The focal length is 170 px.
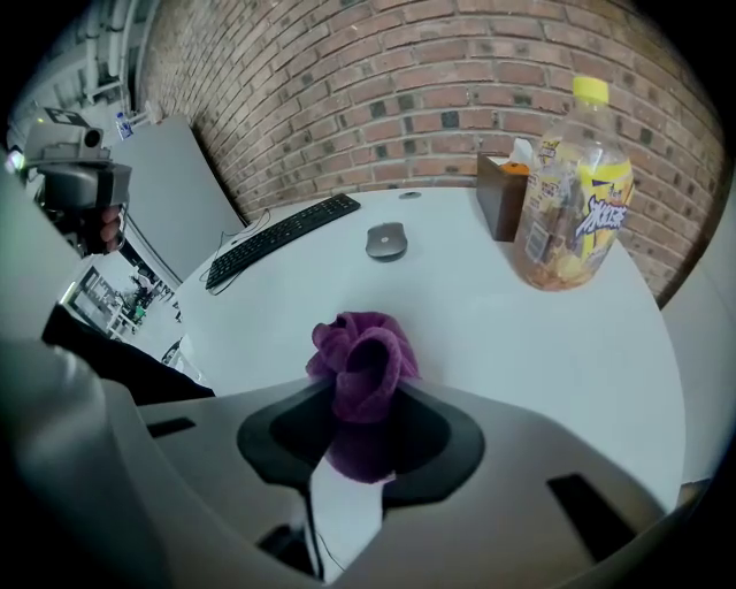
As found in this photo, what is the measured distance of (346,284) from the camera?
233mm

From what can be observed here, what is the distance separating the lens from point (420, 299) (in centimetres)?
18.5

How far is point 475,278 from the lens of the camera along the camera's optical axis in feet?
0.598

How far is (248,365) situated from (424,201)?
0.446m

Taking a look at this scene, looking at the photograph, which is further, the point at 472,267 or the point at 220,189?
the point at 220,189

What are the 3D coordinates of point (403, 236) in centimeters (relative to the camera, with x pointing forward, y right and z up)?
(24.2, 5.5, 7.7)

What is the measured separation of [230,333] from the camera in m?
0.229

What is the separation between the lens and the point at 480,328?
144mm

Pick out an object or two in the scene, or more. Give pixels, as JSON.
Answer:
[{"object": "bunched purple cloth", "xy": [363, 351]}]

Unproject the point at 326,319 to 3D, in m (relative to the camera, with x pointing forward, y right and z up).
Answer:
(0.201, -0.046, -0.035)

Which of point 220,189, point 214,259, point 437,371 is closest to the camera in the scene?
point 437,371

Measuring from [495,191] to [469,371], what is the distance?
24.5cm

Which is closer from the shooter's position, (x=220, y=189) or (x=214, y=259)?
(x=214, y=259)

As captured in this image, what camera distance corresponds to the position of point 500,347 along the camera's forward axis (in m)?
0.125

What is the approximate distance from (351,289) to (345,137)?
50.9 centimetres

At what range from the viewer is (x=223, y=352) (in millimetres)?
205

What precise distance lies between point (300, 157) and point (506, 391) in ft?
2.617

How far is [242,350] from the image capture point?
200 millimetres
